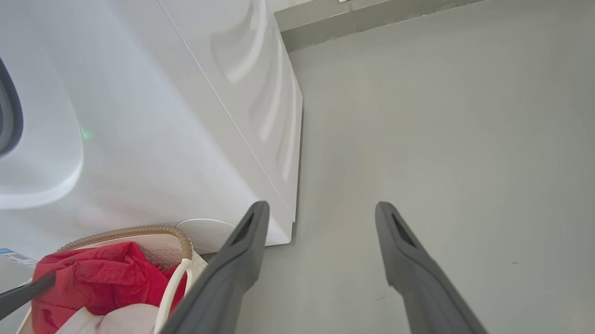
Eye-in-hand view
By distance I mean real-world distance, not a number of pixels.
What distance is there between the spot at pixel <555, 41> and the spot at pixel <225, 140>? Round it. 30 inches.
How far back from the lens is the spot at pixel <225, 140>? Round it. 11 inches.
Between the spot at pixel <192, 44> and the spot at pixel <533, 65>, which is further from where the shot was taken? The spot at pixel <533, 65>.
What is the depth value of the spot at pixel <436, 82>? Round it. 24 inches.
Check which of the spot at pixel <363, 119> and the spot at pixel <54, 129> is farther from the camera. The spot at pixel <363, 119>.
Work out how far the spot at pixel <555, 41> is from the camera's viewpoint. Round it. 22 inches.
Estimate the real-world distance between the spot at pixel <533, 65> and the spot at pixel <192, 44>. Round it. 27 inches.
